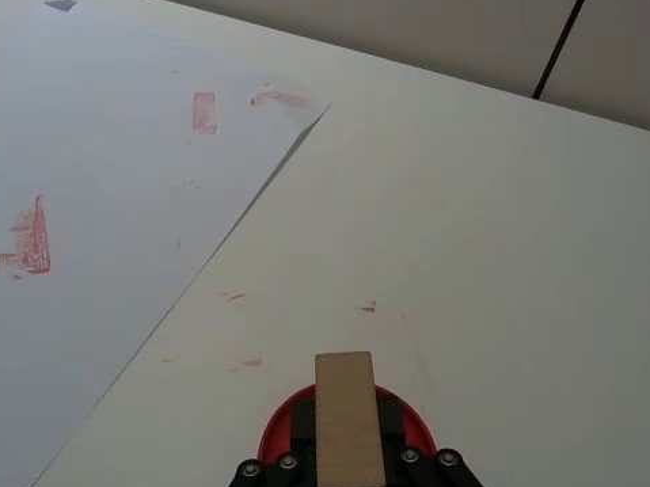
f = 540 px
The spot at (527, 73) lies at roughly 37 cm from the camera.
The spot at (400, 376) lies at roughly 22 cm from the camera.
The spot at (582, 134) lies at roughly 35 cm from the camera.
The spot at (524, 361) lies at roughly 23 cm from the camera.
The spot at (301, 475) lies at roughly 14 cm from the camera.
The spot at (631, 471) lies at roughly 20 cm from the camera.
